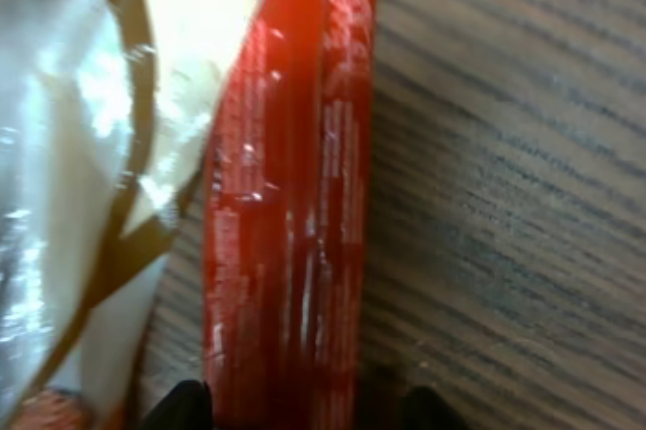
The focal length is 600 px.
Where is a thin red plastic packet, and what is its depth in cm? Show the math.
Pixel: (290, 143)
Edges: (210, 192), (364, 200)
Apparent size = √((364 − 210)² + (200 − 192)²) = 154 px
Physical size ≈ 2.7 cm
Distance = focal length × physical size / apparent size = 600 × 2.7 / 154 = 10.5 cm
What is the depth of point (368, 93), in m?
0.10
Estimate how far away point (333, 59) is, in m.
0.10
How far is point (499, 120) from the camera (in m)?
0.11
